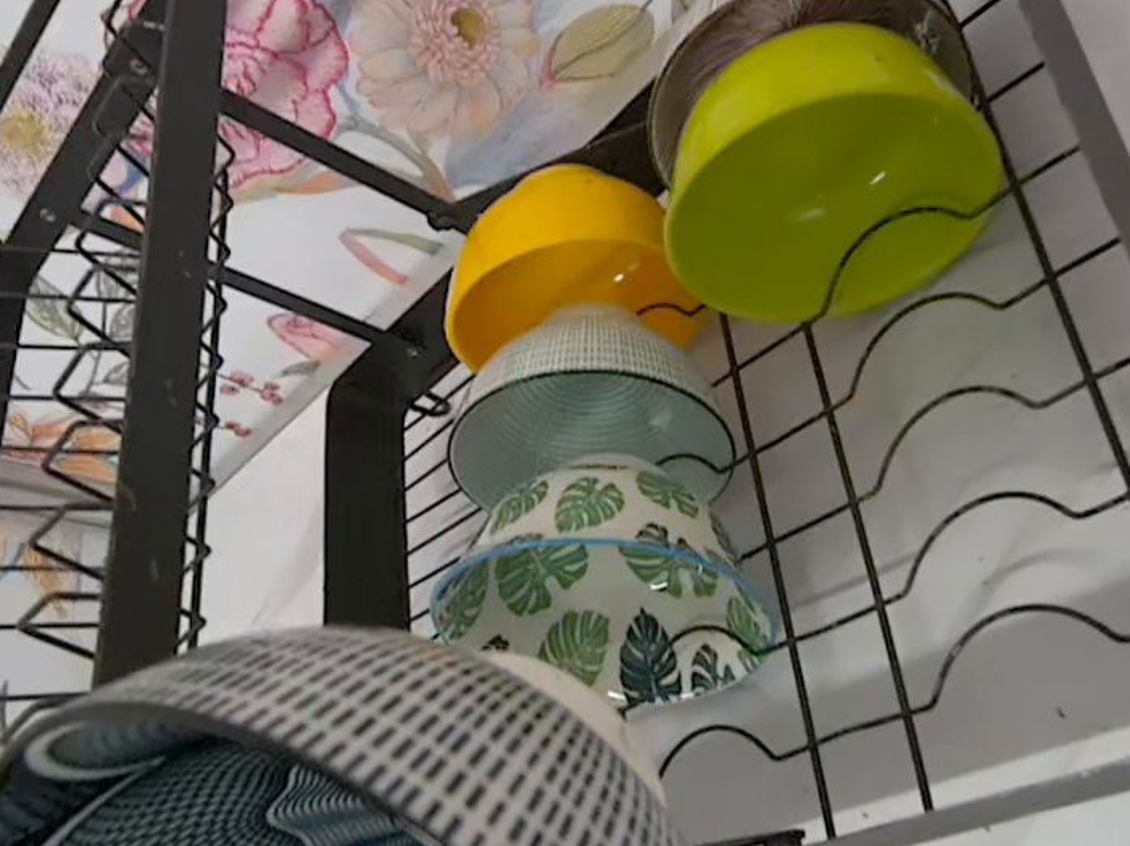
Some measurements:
Is the lime green bowl located at [837, 181] more than 3 inches wide, edge to edge? Yes.
How far does the lime green bowl located at [837, 181] lie from the point of view of this shot? No need to be exact. Tell me briefly. 15 inches from the camera.
